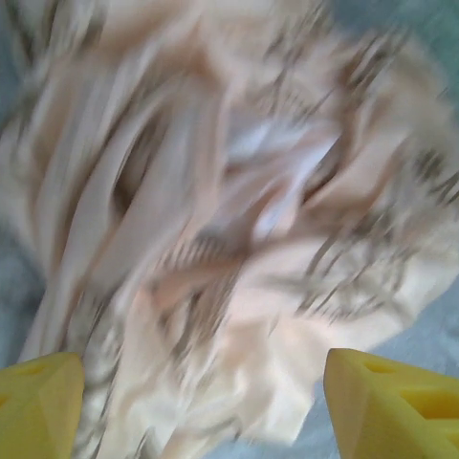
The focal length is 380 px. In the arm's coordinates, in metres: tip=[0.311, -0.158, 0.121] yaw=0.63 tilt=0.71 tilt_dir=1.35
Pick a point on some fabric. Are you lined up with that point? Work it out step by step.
Fabric: pixel (229, 179)
Going straight down, the gripper lands at: (125, 326)
Gap right in the picture ≈ 0.055 m
Gap up in the picture ≈ 0.058 m
Picture right, in the arm's axes = (cos(yaw), sin(yaw)) = (cos(0.63), sin(0.63)) = (0.808, 0.589)
Picture up, in the arm's axes = (-sin(yaw), cos(yaw)) = (-0.589, 0.808)
Move = gap right × picture right + gap up × picture up = 0.055 × (0.808, 0.589) + 0.058 × (-0.589, 0.808) = (0.010, 0.079) m
Goal = tip + move = (0.311, -0.158) + (0.010, 0.079) = (0.321, -0.079) m
Distance to move = √(0.010² + 0.079²) = 0.080 m
Lined up (within 0.02 m)? 0.080 ≥ 0.02, so no
